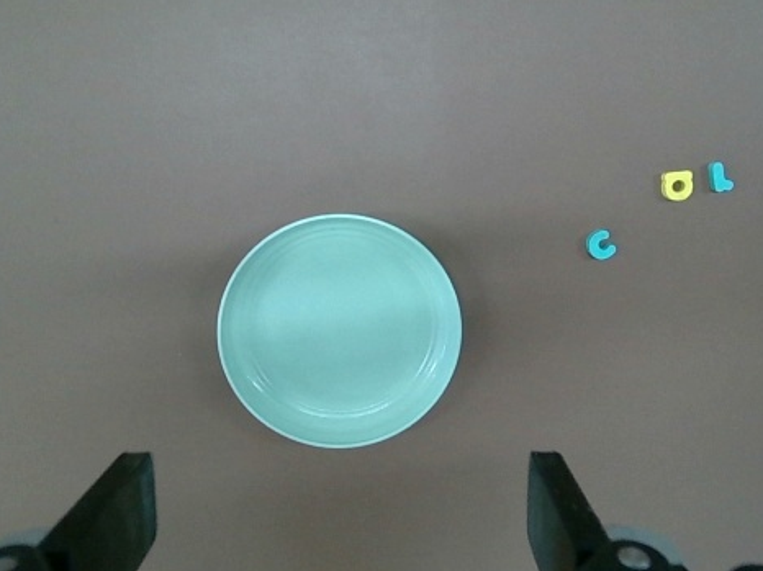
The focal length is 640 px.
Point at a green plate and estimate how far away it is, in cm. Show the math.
Location: (339, 316)
Edge pixels: (218, 331), (460, 331)
Size in pixels = 460 - 218 = 242 px
Physical size ≈ 19.7 cm
Depth = focal length × physical size / size in pixels = 640 × 19.7 / 242 = 52.1 cm
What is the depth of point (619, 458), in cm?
57.2
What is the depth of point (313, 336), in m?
0.536
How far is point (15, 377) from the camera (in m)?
0.529
